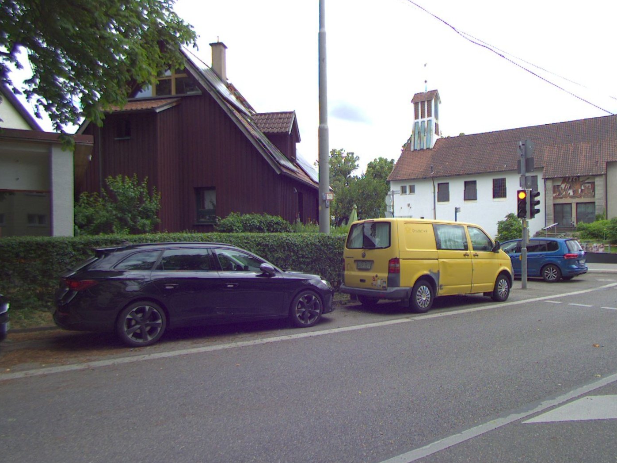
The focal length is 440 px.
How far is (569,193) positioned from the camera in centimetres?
4291

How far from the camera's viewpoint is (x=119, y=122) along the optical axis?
16425 millimetres

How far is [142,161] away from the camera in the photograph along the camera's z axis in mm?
15816

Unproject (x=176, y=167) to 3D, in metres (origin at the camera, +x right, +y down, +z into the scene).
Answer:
(-5.01, -2.34, 16.96)

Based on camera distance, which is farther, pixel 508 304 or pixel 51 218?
pixel 51 218

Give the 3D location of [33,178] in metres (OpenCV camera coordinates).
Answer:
(-7.66, -1.41, 12.64)

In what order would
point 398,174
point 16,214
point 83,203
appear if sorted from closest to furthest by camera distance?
point 83,203 < point 16,214 < point 398,174

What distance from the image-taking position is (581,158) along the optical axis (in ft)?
141

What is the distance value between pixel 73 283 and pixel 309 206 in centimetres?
1528

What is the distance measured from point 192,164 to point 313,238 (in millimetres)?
8052

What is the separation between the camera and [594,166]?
41427 millimetres

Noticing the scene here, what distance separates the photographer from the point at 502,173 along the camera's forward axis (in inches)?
1896

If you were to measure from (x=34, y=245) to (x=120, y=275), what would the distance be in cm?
320

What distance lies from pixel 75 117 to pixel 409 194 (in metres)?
48.9

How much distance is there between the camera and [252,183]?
1623 cm

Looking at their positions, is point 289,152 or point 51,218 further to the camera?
point 289,152

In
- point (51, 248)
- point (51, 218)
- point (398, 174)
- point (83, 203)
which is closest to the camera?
point (51, 248)

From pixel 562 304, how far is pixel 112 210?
1291 centimetres

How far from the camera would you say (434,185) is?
52.8 m

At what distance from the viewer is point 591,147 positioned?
43.7 meters

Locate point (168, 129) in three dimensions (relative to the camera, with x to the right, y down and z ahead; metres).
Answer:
(-5.18, -3.63, 16.53)

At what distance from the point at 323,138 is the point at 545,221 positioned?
3872 centimetres

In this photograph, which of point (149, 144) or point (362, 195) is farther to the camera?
point (362, 195)
